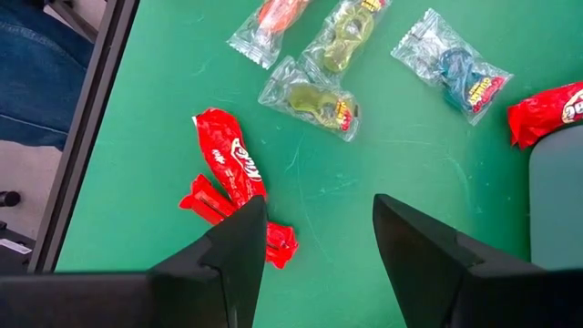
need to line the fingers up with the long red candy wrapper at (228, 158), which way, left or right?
left
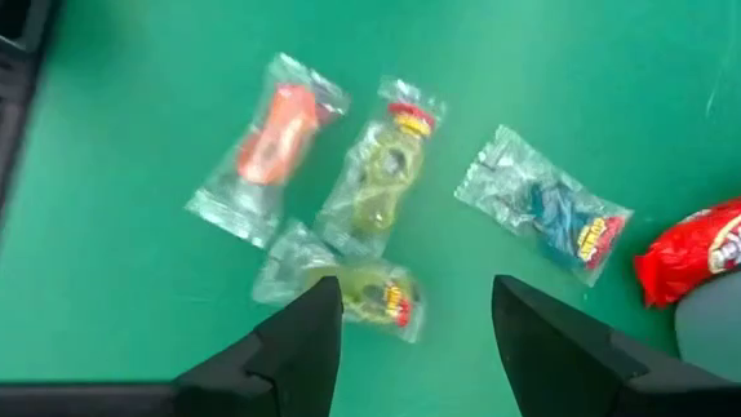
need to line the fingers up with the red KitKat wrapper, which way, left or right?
right
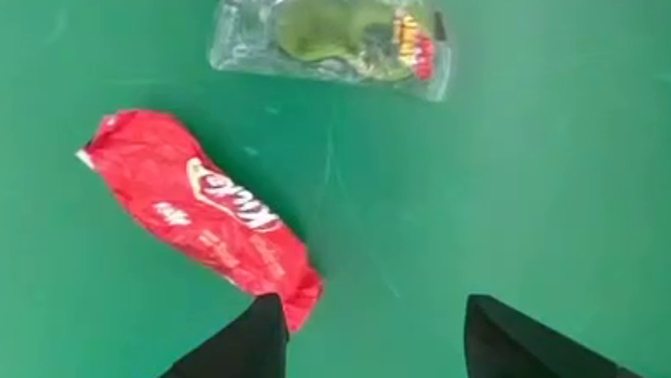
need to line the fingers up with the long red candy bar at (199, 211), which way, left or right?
left
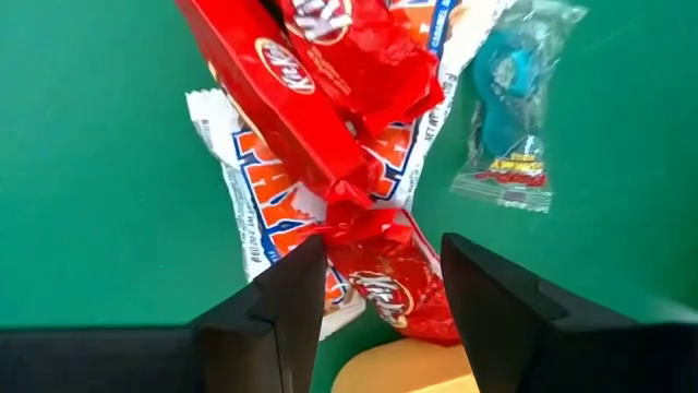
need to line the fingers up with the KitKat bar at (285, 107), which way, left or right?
left
